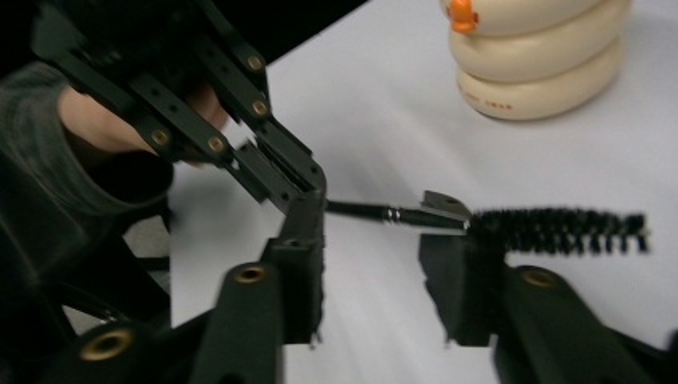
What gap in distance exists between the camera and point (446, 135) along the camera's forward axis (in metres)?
0.263

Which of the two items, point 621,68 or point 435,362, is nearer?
point 435,362

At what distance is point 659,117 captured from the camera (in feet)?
0.653

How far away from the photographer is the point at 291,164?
15.6cm

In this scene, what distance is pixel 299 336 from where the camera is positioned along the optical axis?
79 mm

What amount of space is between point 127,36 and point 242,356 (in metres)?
0.156

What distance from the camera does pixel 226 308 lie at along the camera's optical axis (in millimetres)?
63

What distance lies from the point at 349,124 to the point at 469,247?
262 millimetres

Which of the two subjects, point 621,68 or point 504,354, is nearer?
point 504,354

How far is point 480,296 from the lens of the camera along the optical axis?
0.247ft

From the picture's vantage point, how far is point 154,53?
0.154 meters

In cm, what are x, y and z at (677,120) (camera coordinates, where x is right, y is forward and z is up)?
(19.0, 19.4, 4.1)

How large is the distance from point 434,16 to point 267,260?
38.0 centimetres

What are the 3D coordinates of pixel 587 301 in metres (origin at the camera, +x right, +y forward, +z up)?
(0.117, 0.161, -0.051)

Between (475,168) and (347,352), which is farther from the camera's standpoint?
(475,168)

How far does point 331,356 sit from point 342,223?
9.1 cm

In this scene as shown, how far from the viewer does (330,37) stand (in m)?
0.456

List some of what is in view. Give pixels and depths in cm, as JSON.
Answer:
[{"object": "holder", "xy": [536, 64], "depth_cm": 19.8}, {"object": "thin black brush", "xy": [512, 231], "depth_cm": 6.9}]
